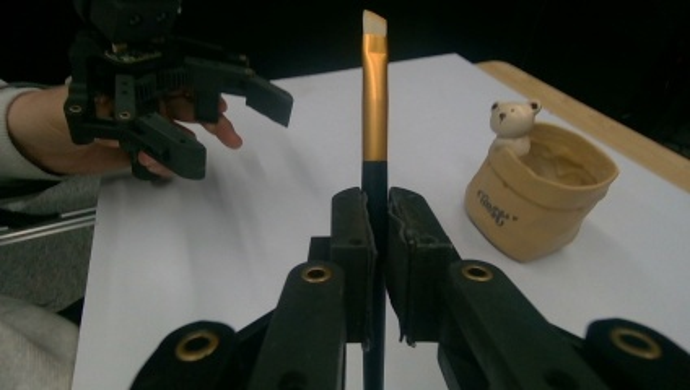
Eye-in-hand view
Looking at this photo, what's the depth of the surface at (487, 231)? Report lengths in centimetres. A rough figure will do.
The camera is 27 centimetres from the surface at (487, 231).
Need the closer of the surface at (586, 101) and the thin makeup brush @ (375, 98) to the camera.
The thin makeup brush @ (375, 98).
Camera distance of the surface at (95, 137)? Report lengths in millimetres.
The camera is 190 millimetres from the surface at (95, 137).
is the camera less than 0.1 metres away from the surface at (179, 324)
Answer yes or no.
No
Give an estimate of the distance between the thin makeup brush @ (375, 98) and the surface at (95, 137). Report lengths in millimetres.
Roughly 177 millimetres in a straight line.
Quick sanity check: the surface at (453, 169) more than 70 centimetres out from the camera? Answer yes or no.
No
